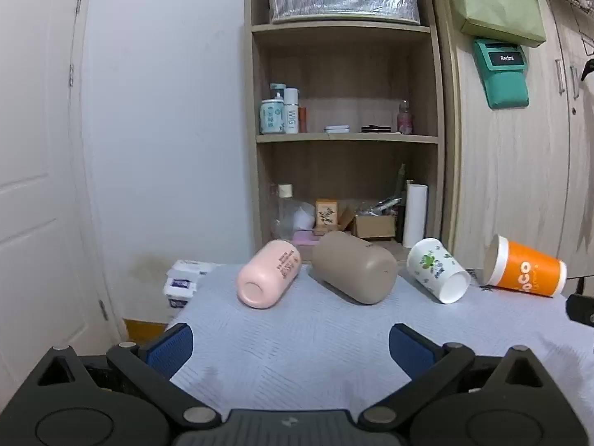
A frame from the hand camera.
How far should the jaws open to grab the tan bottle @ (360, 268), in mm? About 71 mm
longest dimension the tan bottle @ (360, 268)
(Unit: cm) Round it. About 12 cm
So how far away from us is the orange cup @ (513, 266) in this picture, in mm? About 358 mm
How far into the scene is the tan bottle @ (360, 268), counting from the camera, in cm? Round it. About 36 cm
